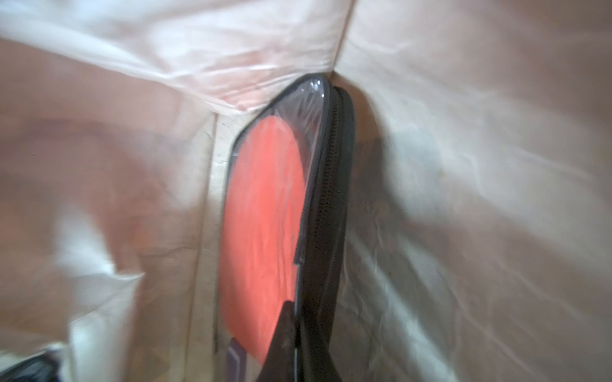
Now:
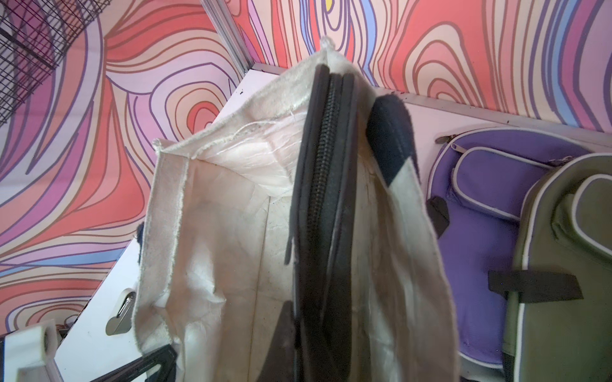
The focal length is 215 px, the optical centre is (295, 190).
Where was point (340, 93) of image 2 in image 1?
moved
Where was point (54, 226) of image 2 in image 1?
out of view
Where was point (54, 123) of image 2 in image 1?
out of view
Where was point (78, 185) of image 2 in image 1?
out of view
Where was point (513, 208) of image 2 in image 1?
out of view
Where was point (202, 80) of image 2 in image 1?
out of view
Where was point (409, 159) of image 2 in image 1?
moved
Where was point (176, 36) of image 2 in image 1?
out of view
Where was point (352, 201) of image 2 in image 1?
moved
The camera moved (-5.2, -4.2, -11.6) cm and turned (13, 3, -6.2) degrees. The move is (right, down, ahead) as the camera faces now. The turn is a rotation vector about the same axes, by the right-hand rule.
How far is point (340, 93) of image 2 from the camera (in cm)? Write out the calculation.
Match in image 1: it moved, so can't triangulate
Depth: about 10.2 cm
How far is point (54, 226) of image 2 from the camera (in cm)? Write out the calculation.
Match in image 1: out of view, so can't triangulate
Depth: about 39.8 cm
